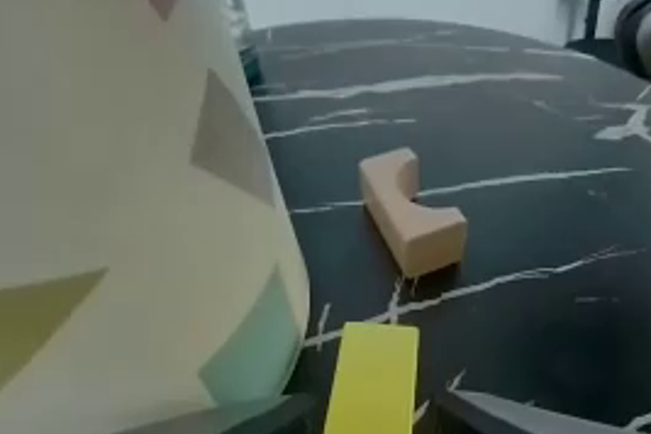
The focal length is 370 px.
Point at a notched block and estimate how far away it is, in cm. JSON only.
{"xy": [413, 213], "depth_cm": 16.3}
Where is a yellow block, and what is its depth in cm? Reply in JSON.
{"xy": [366, 405], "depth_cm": 10.2}
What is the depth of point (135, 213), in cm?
6.1
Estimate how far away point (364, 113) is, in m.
0.284
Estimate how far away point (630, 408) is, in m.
0.118
